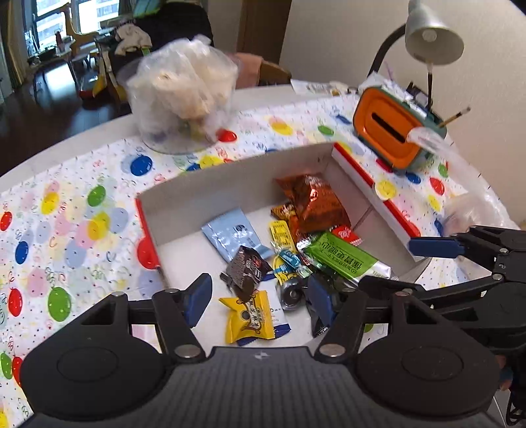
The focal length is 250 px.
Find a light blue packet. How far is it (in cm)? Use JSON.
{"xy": [230, 234], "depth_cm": 32.5}
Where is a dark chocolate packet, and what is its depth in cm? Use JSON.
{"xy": [247, 270], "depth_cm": 26.8}
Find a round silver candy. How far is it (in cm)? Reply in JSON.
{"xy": [291, 293], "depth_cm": 28.6}
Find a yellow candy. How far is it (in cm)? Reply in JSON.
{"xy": [250, 316], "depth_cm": 25.1}
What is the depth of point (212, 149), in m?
0.451
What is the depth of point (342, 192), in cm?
35.9
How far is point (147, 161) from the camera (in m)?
0.411
